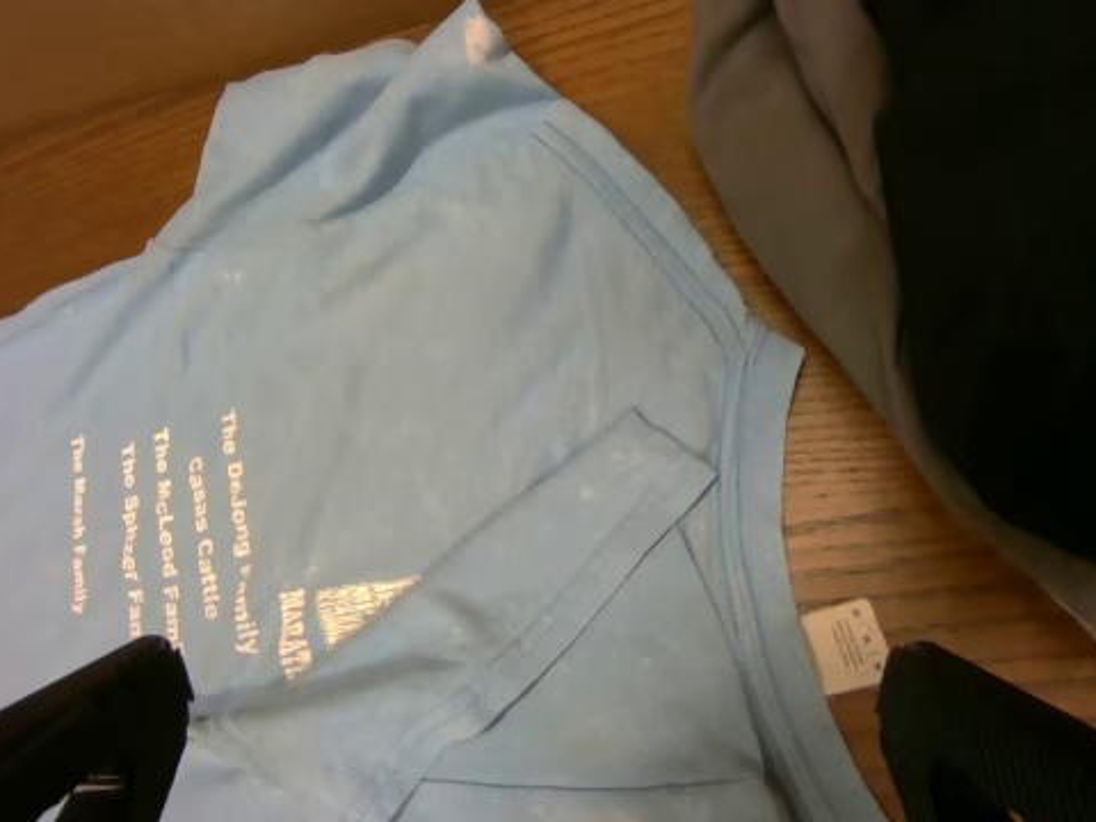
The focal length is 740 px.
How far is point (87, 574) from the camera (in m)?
0.349
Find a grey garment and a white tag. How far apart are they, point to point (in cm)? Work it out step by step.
Grey garment: pixel (816, 236), depth ≈ 23.0 cm
White tag: pixel (845, 638), depth ≈ 24.5 cm
Gap across the image ≈ 13.1 cm
Depth gap = 24.5 - 23.0 = 1.5 cm
Distance = √(gap across the image² + depth gap²) = √(13.1² + 1.5²) = 13.2 cm
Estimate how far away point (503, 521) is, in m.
0.291
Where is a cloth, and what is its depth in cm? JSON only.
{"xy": [364, 446], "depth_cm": 32.1}
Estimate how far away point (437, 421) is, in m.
0.312
